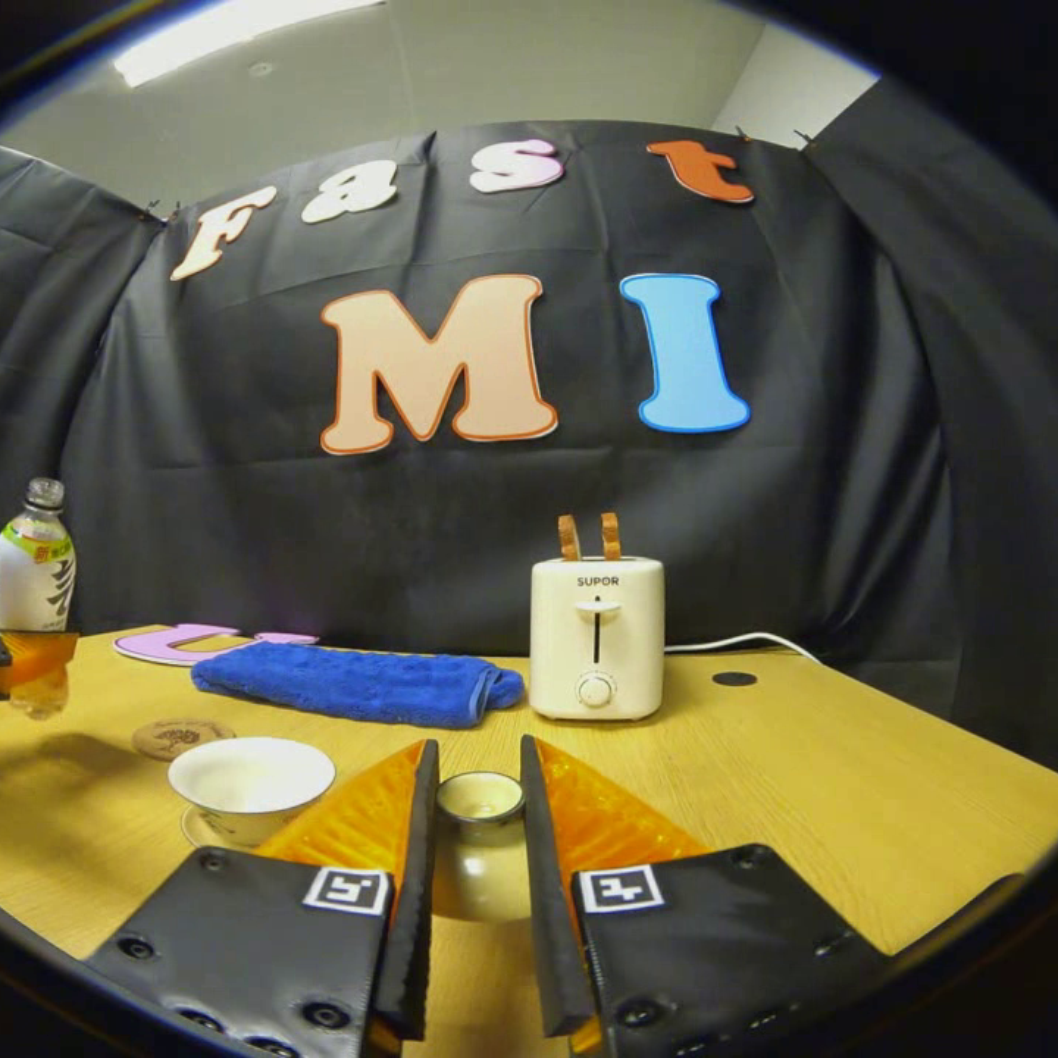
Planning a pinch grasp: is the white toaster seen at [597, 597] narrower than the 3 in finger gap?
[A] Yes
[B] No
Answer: B
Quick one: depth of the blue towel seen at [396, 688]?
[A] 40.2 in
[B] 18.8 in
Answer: B
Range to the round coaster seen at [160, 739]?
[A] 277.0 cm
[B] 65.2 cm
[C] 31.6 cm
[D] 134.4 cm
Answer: C
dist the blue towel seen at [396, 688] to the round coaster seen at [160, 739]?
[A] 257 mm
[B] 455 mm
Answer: A
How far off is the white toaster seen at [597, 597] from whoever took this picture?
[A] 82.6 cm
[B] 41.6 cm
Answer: B
